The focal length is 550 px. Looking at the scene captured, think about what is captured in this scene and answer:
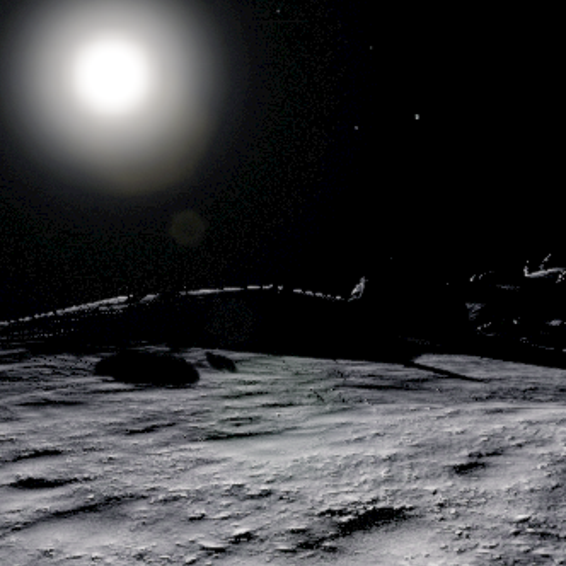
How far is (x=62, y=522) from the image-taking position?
402cm

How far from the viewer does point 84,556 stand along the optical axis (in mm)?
3402

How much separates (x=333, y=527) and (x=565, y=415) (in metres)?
3.80

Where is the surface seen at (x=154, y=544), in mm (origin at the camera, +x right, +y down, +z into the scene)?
(-866, 1732, 3535)

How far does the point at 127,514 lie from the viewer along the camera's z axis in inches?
162

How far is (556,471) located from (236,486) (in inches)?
97.8

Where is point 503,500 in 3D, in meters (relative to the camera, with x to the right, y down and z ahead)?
(1.45, 1.49, 4.00)

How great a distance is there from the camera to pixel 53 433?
6980 millimetres

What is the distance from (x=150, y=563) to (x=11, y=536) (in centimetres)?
132

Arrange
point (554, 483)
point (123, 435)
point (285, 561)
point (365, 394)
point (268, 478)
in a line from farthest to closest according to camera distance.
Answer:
point (365, 394) → point (123, 435) → point (268, 478) → point (554, 483) → point (285, 561)

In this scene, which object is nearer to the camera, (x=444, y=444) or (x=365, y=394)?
(x=444, y=444)

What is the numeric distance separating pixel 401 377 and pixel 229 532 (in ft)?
25.6

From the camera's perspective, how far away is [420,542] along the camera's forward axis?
3.39 m

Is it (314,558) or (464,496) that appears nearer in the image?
(314,558)

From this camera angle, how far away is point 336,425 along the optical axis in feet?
22.4

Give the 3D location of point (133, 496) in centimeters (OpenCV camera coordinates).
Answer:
(-129, 183, 454)

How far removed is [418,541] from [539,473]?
159 centimetres

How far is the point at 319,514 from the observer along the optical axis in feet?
12.9

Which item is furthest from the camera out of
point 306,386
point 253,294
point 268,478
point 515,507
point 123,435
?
point 253,294

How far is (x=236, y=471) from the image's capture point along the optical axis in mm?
5103

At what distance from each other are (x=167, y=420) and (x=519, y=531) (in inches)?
204

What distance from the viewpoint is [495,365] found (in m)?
13.7

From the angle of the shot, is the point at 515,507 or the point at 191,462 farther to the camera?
the point at 191,462
